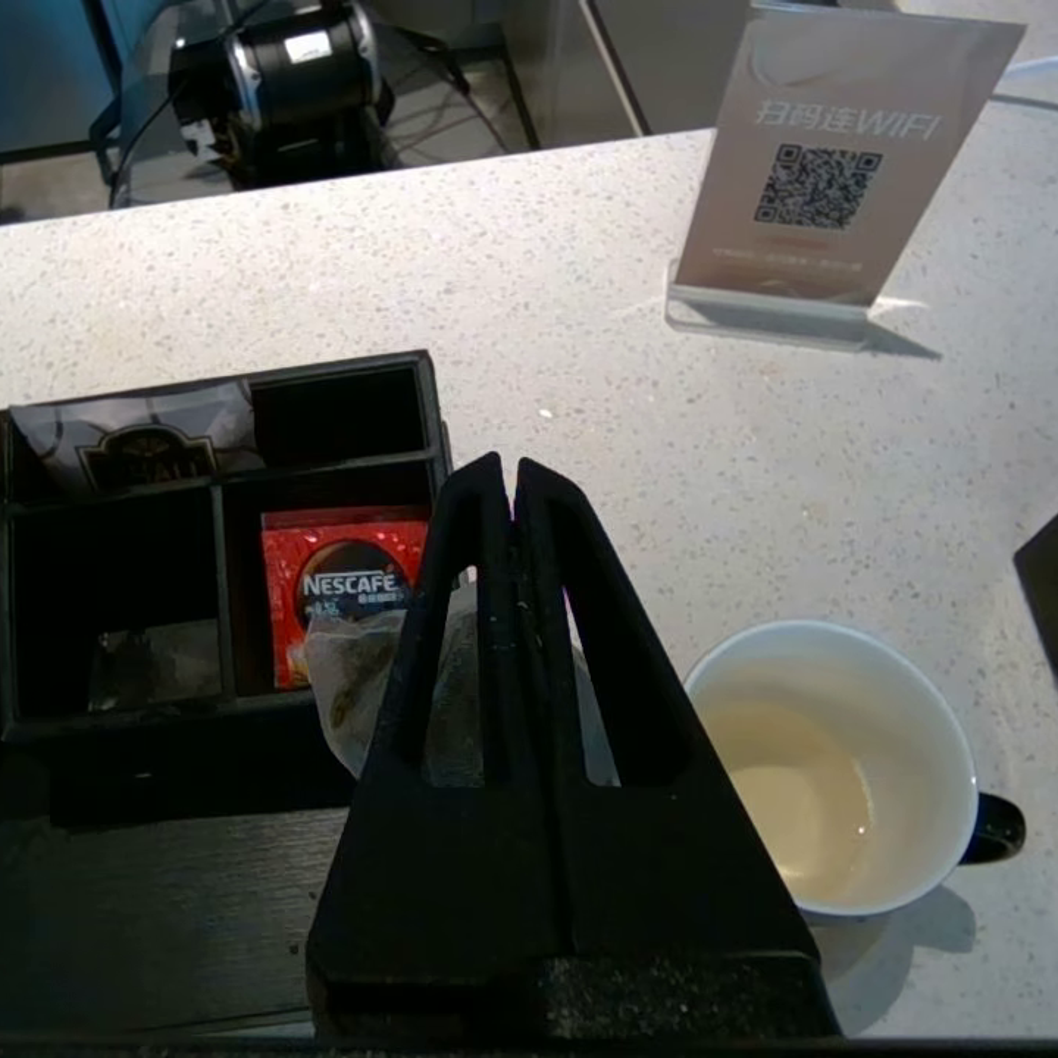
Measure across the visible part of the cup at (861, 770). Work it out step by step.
True size ≈ 8.8 cm
Opposite edges: (783, 622), (927, 894)
Size in pixels = sqrt((927 - 783)^2 + (894 - 622)^2) = 308 px
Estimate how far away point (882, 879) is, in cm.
29.5
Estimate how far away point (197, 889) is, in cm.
36.8
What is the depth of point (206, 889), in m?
0.368
